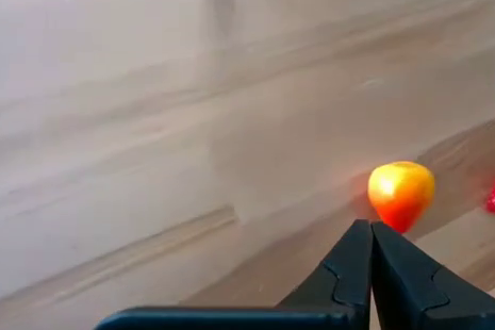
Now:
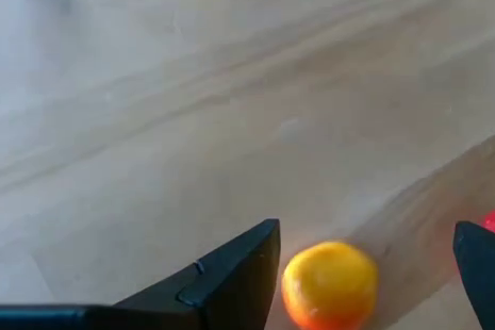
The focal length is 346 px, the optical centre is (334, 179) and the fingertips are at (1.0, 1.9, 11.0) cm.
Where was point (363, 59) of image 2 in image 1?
[424, 43]
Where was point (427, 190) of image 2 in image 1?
[465, 140]
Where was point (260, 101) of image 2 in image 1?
[352, 65]
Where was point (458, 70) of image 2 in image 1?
[493, 59]
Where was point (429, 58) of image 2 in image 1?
[473, 48]
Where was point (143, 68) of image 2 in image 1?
[276, 34]
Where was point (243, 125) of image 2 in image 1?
[341, 80]
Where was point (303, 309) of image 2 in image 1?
[386, 196]
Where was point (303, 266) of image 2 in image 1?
[386, 171]
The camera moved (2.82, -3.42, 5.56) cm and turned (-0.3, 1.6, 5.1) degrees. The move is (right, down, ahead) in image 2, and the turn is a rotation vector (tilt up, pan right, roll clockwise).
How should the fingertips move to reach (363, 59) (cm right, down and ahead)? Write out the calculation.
Match in image 1: (424, 43)
Lens distortion: small
Corrected for the turn = (424, 43) rotated by (0.3, -1.6, -5.1) degrees = (402, 35)
Disparity in x = 402 - 363 = 39 px
Pixels from centre = 402 - 334 = 68 px
Depth = (focal length × move right - pixels from centre × move ahead) / disparity = (346 × 2.82 - 68 × 5.56) / 39 = (975.72 - 378.08) / 39 = 597.64 / 39 = 15.3 cm
Right of the camera = (x - centre x) × depth / focal length = (363 - 334) × 15.3 / 346 = 1.3 cm
Down from the camera = (y - centre y) × depth / focal length = (59 - 179) × 15.3 / 346 = -5.3 cm
From the fingertips = (right, down, depth) - fingertips = (1.3, -5.3, 15.3) - (1.0, 1.9, 11.0) = (0.3, -7.2, 4.3) cm
Between the fingers? no
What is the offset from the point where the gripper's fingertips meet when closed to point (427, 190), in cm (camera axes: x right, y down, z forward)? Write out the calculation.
Match in image 1: (465, 140)
Lens distortion: small
Corrected for the turn = (465, 140) rotated by (0.3, -1.6, -5.1) degrees = (450, 128)
Disparity in y = 128 - 190 = -62 px
Pixels from centre = 128 - 179 = -51 px
Depth = (focal length × move down - pixels from centre × move ahead) / disparity = (346 × (-3.42) - (-51) × 5.56) / (-62) = (-1183.32 - (-283.56)) / (-62) = -899.76 / (-62) = 14.5 cm
Right of the camera = (x - centre x) × depth / focal length = (427 - 334) × 14.5 / 346 = 3.9 cm
Down from the camera = (y - centre y) × depth / focal length = (190 - 179) × 14.5 / 346 = 0.5 cm
From the fingertips = (right, down, depth) - fingertips = (3.9, 0.5, 14.5) - (1.0, 1.9, 11.0) = (2.9, -1.4, 3.5) cm
Between the fingers? no
